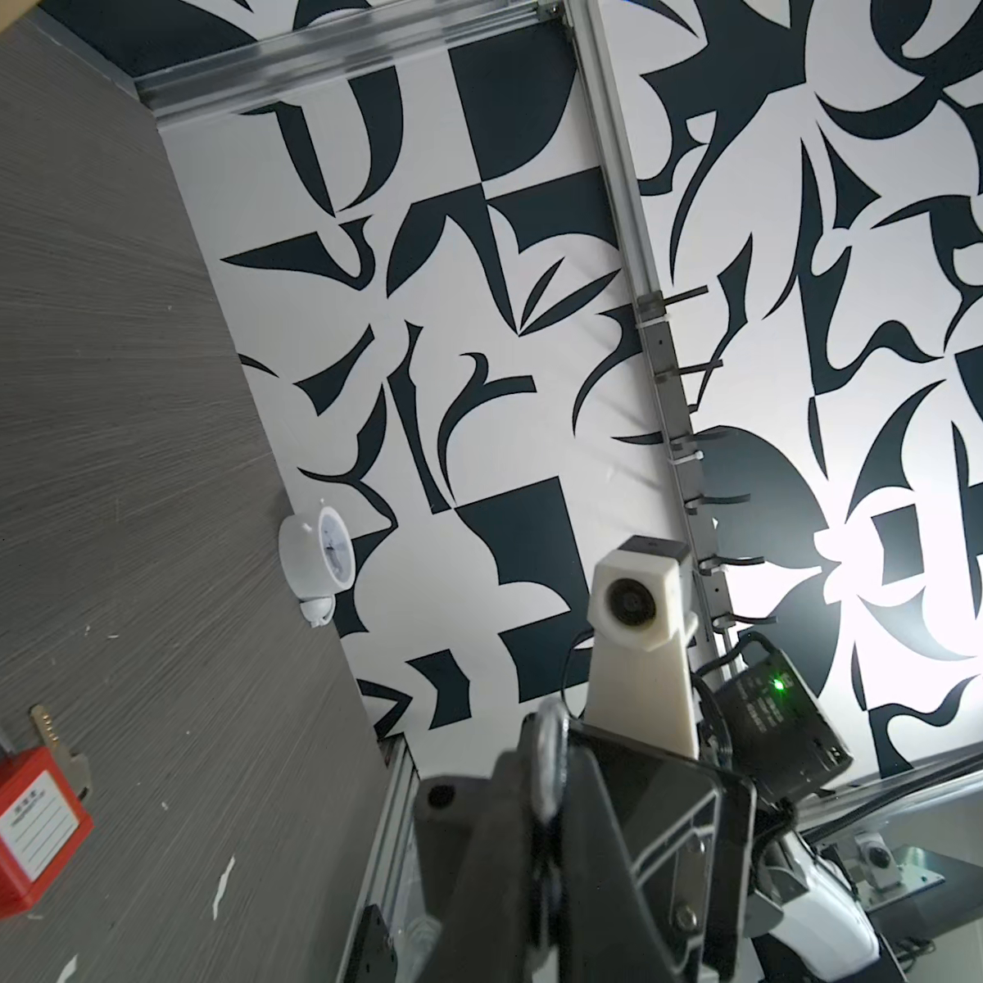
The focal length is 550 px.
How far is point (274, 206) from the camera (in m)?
0.60
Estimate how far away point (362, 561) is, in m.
0.68
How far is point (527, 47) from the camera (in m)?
0.60
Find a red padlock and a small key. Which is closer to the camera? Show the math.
Red padlock: pixel (13, 831), depth ≈ 22.3 cm
Small key: pixel (73, 763), depth ≈ 27.3 cm
Depths: 22.3 < 27.3
Closer to the camera: red padlock
